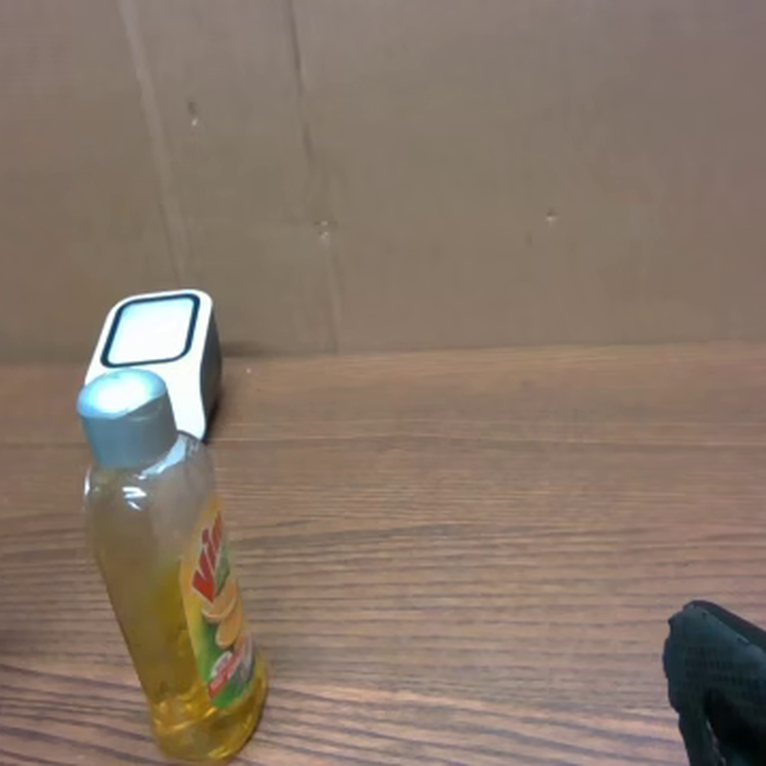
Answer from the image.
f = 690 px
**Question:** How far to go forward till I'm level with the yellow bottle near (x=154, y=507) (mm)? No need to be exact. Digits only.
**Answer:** 126

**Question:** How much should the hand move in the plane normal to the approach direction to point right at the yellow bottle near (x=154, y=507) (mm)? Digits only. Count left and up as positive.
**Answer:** [65, -68]

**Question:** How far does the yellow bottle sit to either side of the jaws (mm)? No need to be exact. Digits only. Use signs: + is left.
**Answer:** 65

